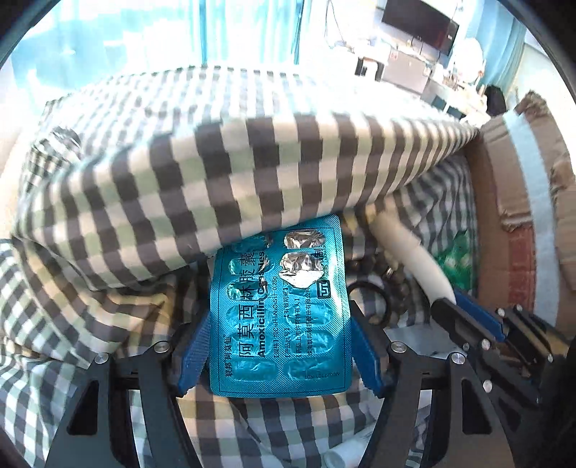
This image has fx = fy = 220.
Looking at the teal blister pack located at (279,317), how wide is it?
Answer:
6.7 cm
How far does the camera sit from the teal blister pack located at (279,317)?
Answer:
9.9 cm
